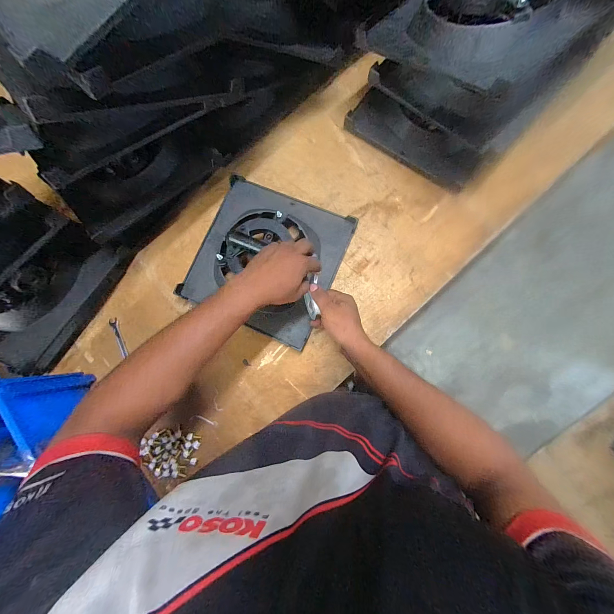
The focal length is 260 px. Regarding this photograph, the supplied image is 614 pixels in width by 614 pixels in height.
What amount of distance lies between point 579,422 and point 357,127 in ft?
5.182

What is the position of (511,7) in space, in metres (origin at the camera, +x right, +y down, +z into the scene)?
(0.286, -0.419, 0.368)

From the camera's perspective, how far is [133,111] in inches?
16.54

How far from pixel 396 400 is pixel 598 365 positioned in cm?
144.4

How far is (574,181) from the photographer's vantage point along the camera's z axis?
135.0 centimetres

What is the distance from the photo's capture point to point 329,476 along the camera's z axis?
0.227m

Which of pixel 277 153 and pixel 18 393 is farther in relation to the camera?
pixel 277 153

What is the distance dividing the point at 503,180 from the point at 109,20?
27.10 inches

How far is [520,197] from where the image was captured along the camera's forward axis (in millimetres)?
555

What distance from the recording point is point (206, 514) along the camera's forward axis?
0.196m

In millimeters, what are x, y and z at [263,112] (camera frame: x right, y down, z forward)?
(-97, -436, 590)

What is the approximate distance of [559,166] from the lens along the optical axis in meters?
0.548

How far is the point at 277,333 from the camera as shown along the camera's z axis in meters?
0.544

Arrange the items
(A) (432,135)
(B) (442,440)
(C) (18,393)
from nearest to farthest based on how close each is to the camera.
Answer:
(B) (442,440) < (C) (18,393) < (A) (432,135)

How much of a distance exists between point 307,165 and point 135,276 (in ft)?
1.513

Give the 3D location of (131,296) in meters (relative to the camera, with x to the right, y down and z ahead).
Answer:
(-0.388, -0.023, 0.582)

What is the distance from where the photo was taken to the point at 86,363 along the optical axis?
0.572 m

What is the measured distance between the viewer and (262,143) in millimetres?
603

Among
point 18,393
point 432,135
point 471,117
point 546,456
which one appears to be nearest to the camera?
point 18,393

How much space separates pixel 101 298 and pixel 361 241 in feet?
1.891

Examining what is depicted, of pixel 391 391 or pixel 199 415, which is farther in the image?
pixel 199 415

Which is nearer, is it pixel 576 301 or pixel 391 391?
pixel 391 391

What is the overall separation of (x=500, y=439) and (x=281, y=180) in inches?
23.40
